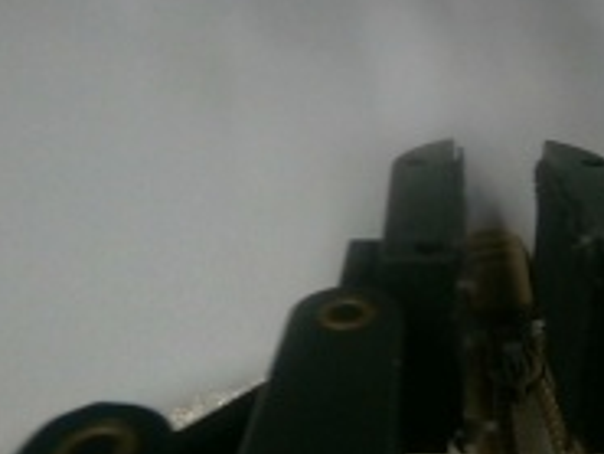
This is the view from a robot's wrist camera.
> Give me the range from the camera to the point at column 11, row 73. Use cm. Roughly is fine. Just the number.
13
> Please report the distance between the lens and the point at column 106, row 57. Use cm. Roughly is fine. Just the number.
13
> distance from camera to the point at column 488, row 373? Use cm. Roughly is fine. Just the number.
9
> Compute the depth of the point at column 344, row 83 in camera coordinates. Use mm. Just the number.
124
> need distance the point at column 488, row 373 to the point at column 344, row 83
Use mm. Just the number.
58
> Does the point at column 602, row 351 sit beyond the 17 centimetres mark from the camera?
no
